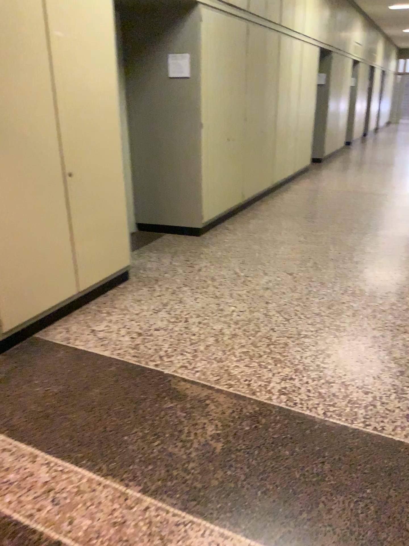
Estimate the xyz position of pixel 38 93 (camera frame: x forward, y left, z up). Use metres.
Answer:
(2.60, 0.95, 0.99)

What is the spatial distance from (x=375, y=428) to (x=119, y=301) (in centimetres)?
198

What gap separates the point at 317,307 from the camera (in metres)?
3.27

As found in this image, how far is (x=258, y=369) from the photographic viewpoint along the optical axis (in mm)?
2545

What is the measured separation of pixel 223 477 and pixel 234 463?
0.09m

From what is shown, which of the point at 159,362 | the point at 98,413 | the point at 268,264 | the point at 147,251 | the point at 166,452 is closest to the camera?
the point at 166,452

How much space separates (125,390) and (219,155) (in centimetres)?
312

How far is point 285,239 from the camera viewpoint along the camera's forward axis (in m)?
4.80

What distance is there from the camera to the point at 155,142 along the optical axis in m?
4.69

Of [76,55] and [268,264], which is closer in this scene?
[76,55]

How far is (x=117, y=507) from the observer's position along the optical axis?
5.53ft

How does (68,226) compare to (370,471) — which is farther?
(68,226)

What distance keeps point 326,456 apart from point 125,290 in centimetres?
209

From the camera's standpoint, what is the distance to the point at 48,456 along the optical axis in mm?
1918

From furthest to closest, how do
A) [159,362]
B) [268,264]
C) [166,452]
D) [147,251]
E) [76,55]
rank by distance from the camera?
1. [147,251]
2. [268,264]
3. [76,55]
4. [159,362]
5. [166,452]

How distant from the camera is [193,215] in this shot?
4812 millimetres

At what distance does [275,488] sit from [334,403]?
0.64 metres

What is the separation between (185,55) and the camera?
4.37 m

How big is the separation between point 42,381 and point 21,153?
1.26 meters

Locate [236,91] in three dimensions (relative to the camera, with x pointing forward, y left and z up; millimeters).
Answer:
(4859, -351, 1871)

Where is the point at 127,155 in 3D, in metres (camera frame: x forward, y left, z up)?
(4.63, 0.77, 1.13)

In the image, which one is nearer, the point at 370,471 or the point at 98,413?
the point at 370,471

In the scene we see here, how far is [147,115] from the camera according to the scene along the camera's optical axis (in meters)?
4.62
